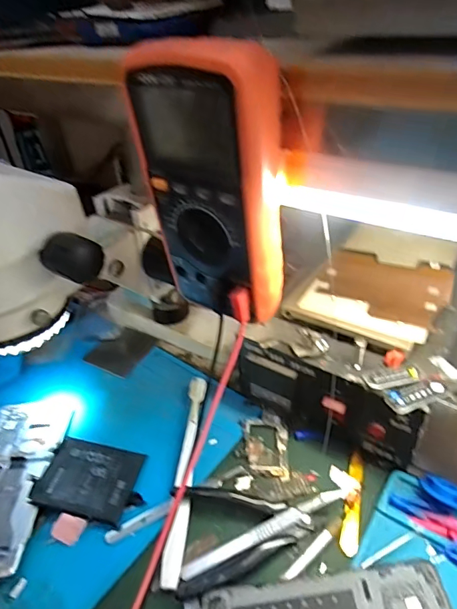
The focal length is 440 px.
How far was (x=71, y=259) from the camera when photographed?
29.4 cm

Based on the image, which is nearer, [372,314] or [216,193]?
[216,193]

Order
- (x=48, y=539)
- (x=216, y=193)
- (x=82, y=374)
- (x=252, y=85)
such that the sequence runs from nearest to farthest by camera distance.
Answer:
(x=252, y=85) → (x=216, y=193) → (x=48, y=539) → (x=82, y=374)

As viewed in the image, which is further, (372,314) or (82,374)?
(82,374)

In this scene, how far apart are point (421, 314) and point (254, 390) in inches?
6.25

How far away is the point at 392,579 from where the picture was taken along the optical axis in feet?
0.959

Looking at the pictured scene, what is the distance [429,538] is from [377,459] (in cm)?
7.1

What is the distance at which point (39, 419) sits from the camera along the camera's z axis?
43.4cm

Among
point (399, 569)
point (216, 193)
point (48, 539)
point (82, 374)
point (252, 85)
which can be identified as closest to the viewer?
point (252, 85)

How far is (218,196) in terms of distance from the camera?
257 mm

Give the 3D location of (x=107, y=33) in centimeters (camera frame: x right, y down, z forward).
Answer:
(-9.4, -20.9, 33.7)

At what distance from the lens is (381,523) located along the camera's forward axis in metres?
0.332

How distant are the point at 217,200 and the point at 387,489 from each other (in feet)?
0.865

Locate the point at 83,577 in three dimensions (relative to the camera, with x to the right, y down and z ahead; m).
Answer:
(-0.106, 0.199, 0.318)

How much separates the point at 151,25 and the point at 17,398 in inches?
14.65

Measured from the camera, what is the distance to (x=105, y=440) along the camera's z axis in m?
0.413

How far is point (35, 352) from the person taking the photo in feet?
1.650

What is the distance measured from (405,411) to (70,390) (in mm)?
331

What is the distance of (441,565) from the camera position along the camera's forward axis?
11.81 inches

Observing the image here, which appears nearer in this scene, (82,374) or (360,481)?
(360,481)

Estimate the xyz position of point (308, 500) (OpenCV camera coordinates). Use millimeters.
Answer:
(63, 154, 343)

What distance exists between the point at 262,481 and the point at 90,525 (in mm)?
141

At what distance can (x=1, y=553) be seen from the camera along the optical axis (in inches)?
12.97
